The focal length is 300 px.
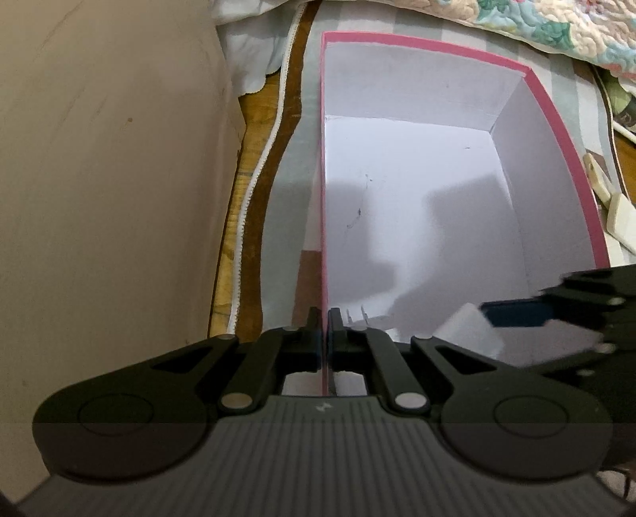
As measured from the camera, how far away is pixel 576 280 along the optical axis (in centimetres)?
13.2

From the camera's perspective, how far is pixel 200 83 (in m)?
0.18

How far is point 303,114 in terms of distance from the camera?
300 millimetres

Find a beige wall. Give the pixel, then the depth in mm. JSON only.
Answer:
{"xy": [99, 179], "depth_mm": 102}

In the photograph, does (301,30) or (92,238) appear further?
(301,30)

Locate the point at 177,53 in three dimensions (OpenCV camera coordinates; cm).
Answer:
(-9.1, -12.0, 14.2)

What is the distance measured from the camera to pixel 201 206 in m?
0.21

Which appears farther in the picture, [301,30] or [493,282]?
[301,30]

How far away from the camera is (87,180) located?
0.09 m

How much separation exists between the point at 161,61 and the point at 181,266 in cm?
13.6

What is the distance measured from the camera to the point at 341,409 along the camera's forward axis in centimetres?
5.7

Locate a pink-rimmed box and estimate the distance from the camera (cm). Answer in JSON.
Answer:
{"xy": [565, 131], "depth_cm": 17.5}

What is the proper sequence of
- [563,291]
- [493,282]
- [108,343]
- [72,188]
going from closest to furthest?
[72,188] → [108,343] → [563,291] → [493,282]

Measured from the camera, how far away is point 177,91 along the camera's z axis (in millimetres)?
154

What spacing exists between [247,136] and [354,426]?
306 mm

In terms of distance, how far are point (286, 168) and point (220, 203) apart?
0.236ft

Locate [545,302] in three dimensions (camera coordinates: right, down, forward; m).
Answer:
(0.133, 0.034, 0.139)

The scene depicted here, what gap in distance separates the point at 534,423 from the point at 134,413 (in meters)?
0.09

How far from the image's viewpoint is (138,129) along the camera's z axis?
124 millimetres
